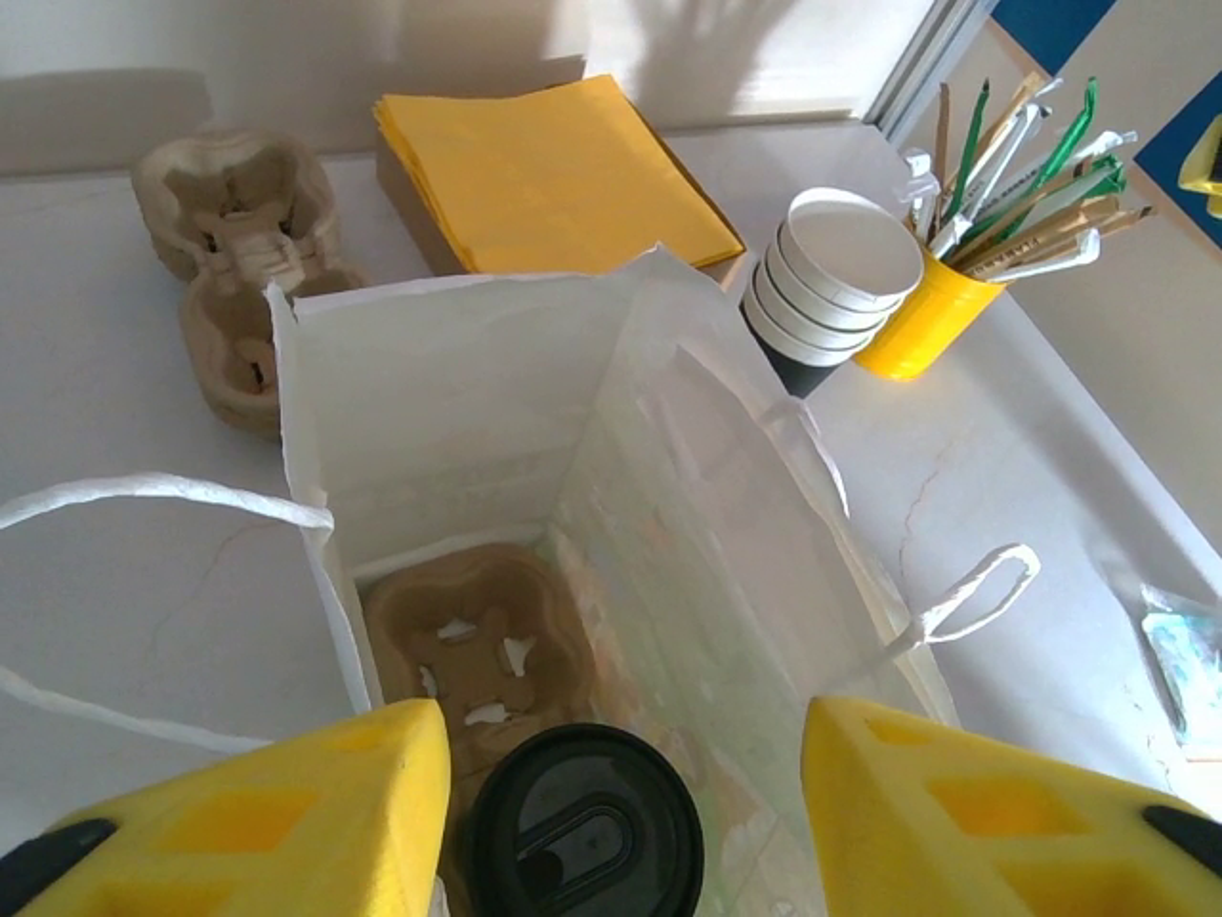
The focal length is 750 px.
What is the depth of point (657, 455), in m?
0.266
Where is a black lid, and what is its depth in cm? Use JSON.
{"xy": [583, 831], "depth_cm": 26.8}
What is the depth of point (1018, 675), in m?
0.499
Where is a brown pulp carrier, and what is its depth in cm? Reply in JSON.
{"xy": [468, 631], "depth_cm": 41.6}
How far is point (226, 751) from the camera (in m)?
0.359
